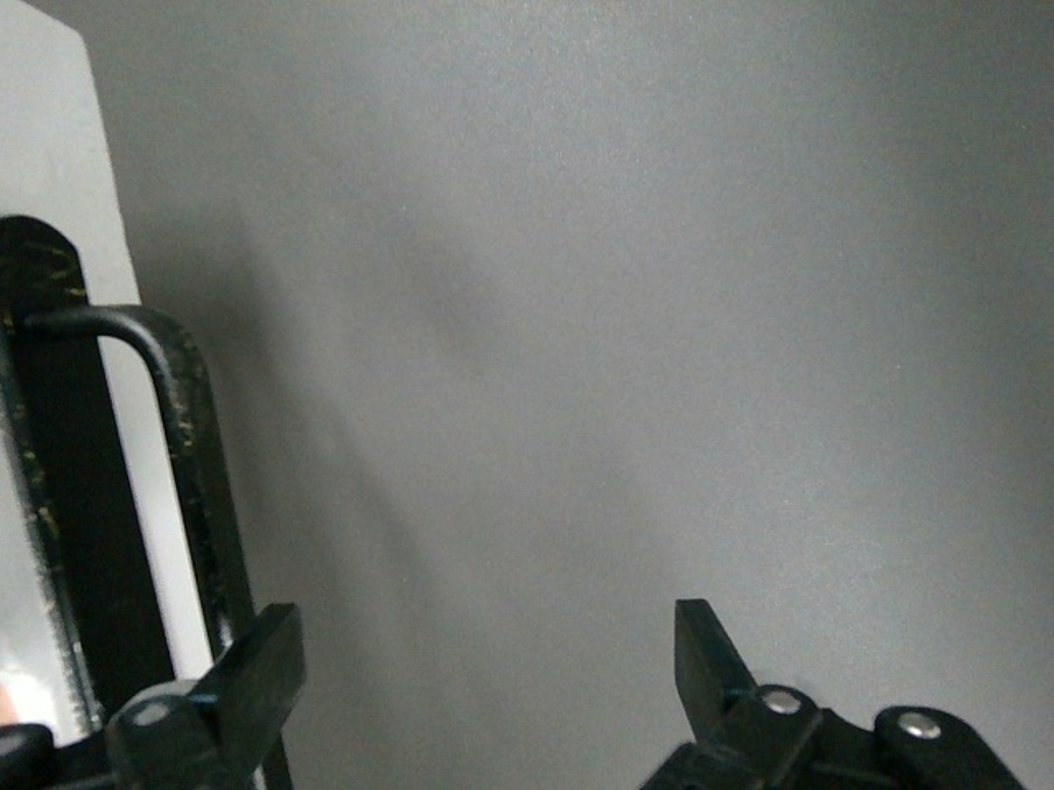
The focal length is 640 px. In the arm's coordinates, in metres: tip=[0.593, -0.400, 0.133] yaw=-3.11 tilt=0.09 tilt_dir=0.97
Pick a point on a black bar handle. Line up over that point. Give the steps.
Black bar handle: pixel (178, 445)
Going straight down, the gripper lands at: (526, 485)
Error right in the image ≈ -0.070 m
Error up in the image ≈ 0.056 m
Image right, in the arm's axes = (cos(yaw), sin(yaw)) = (cos(-3.11), sin(-3.11)) = (-1.000, -0.032)
Image up, in the arm's axes = (-sin(yaw), cos(yaw)) = (0.032, -1.000)
Move = error right × image right + error up × image up = -0.070 × (-1.000, -0.032) + 0.056 × (0.032, -1.000) = (0.072, -0.054) m
Goal = tip + move = (0.593, -0.400) + (0.072, -0.054) = (0.665, -0.454) m
Distance to move = √(0.072² + (-0.054)²) = 0.090 m
Lined up to begin with (within 0.02 m)? 0.090 ≥ 0.02, so no
